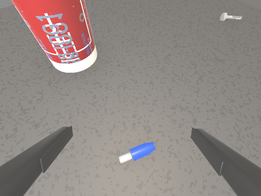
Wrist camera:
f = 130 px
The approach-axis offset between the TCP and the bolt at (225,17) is 16.5 cm.
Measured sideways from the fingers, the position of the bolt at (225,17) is 15.4 cm right.
